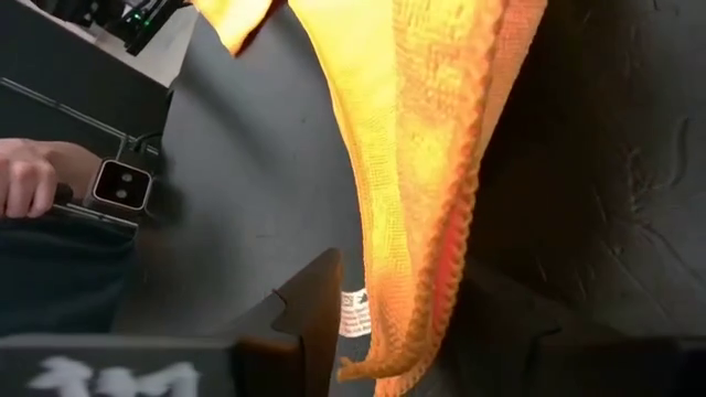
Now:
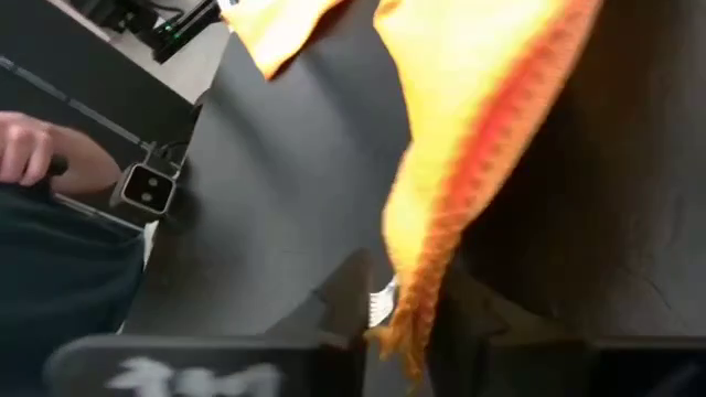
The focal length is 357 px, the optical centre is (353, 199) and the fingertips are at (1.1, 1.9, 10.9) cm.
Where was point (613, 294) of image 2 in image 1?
[610, 246]
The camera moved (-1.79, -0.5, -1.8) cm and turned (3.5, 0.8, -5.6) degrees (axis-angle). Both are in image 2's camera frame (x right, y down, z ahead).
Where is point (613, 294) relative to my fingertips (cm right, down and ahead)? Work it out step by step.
Match in image 1: (610, 246)
Lens distortion: small, but the shift is too small to rely on once the turn is undone
Depth by eye ≈ 12.2 cm
Right of the camera = (x − centre x) × depth ÷ focal length = (613 − 353) × 12.2 ÷ 357 = 8.9 cm
Down from the camera = (y − centre y) × depth ÷ focal length = (294 − 199) × 12.2 ÷ 357 = 3.2 cm
From the fingertips = (right, down, depth) − fingertips = (8.9, 3.2, 12.2) − (1.1, 1.9, 10.9) = (7.8, 1.3, 1.3) cm
Between the fingers? no
